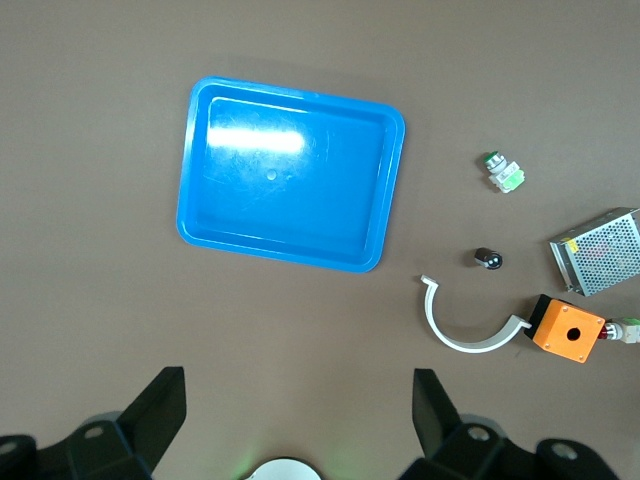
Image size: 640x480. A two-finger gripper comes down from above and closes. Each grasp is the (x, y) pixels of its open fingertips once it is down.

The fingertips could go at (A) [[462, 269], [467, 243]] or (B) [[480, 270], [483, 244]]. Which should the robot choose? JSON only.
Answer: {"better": "B", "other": "misses"}

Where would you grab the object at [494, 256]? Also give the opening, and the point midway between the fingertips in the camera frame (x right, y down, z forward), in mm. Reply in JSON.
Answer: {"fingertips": [[477, 270], [492, 243]], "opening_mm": 48, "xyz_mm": [261, 20, 623]}

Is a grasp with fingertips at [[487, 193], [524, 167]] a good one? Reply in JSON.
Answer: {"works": true}

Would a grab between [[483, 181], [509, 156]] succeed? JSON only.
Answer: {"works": true}

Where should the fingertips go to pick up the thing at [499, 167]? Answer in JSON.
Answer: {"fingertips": [[484, 184], [514, 158]]}

